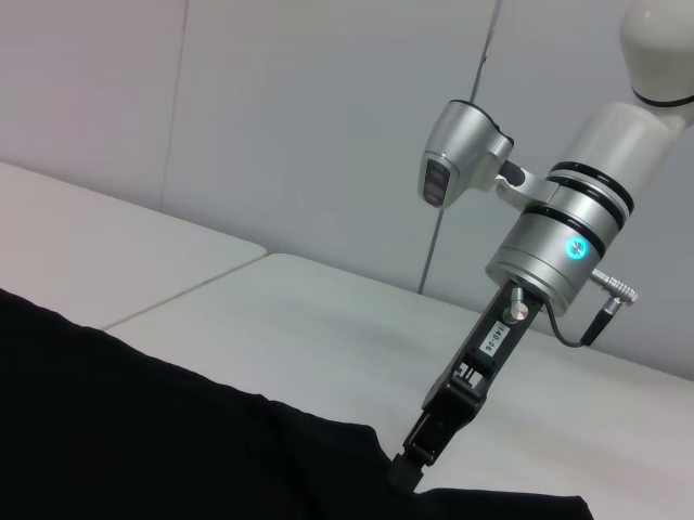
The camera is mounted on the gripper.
Prompt: what depth is the surface at 438,270 at
Reply in plain English.
Response: The range from the camera to the surface at 438,270 is 839 millimetres.

Prompt: What distance is the surface at 415,158 from the camera at? Reply in plain English.
Response: The image puts the surface at 415,158 at a depth of 815 millimetres.

Prompt: Which of the surface at 307,75 and the surface at 466,437 is at the front, depth-wise? Reply in plain English.
Response: Of the surface at 466,437 and the surface at 307,75, the one nearer the lens is the surface at 466,437.

Prompt: Estimate how far from the lens the surface at 115,369 is. Reply in plain English.
Response: The camera's distance to the surface at 115,369 comes out to 488 millimetres.

Prompt: So how far is the surface at 241,122 from the surface at 115,369? Reply in plain English.
Response: The surface at 115,369 lies at a distance from the surface at 241,122 of about 471 millimetres.

Prompt: Now find how far the surface at 307,75 is from the surface at 368,458. Reply in plain English.
Response: As the crow flies, the surface at 368,458 to the surface at 307,75 is 543 millimetres.

Prompt: If I drew a straight line from the surface at 415,158 to the surface at 466,437, how long would it be? Reply in plain English.
Response: The estimated distance from the surface at 466,437 to the surface at 415,158 is 396 millimetres.

